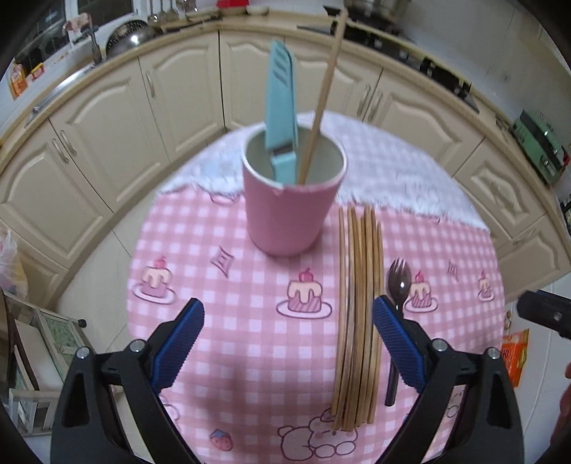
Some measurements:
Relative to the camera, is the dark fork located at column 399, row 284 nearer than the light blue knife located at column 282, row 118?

no

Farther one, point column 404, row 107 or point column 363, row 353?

point column 404, row 107

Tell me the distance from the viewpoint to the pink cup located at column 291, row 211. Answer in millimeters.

155 mm

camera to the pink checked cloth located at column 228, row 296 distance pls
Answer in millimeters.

206 mm

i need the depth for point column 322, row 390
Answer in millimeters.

172 mm

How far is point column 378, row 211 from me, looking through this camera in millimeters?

273 mm

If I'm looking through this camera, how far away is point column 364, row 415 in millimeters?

158 mm

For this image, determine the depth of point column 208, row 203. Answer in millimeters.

251 mm

